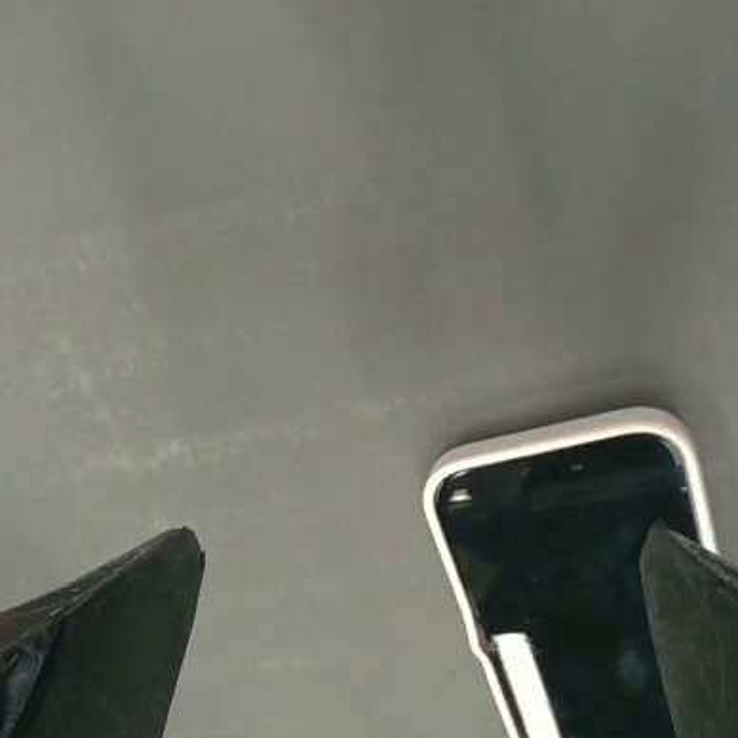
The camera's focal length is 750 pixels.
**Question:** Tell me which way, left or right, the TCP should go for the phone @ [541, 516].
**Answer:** right

